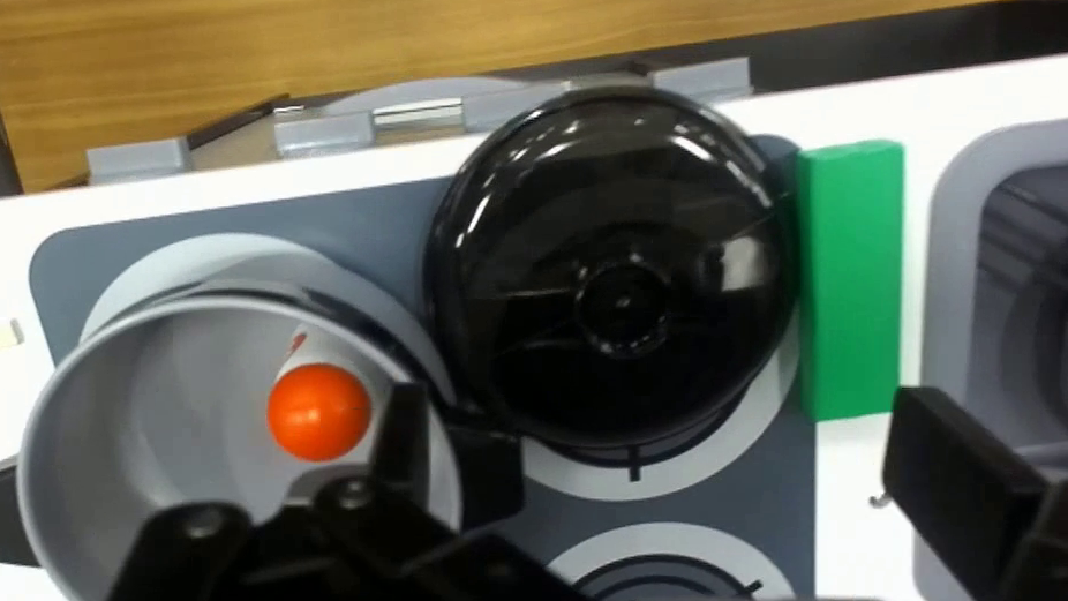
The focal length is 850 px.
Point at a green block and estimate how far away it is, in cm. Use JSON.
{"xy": [851, 279], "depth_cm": 26.8}
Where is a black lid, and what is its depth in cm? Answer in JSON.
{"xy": [622, 263], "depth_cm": 26.5}
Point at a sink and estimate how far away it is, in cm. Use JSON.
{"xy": [954, 272], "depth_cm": 28.4}
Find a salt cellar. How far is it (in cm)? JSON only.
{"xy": [317, 413], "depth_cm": 23.7}
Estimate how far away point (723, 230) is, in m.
0.27
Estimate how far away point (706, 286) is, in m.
0.27
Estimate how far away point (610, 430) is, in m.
0.29
